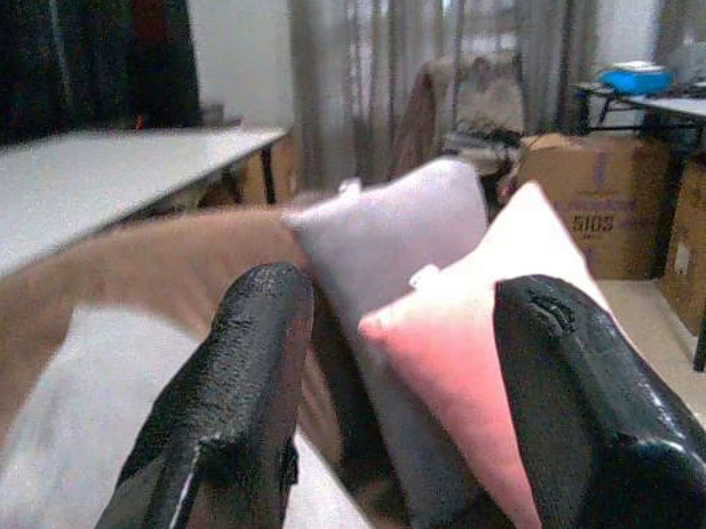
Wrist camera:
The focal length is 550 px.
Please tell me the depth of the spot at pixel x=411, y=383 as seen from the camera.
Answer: 21 inches
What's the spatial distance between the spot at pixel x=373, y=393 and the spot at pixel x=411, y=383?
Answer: 5 inches
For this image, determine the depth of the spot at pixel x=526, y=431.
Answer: 3 inches
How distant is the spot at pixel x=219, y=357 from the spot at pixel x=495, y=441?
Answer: 20 inches
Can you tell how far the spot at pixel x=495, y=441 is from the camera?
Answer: 20 inches
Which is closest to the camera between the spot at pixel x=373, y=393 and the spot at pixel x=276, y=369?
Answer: the spot at pixel x=276, y=369
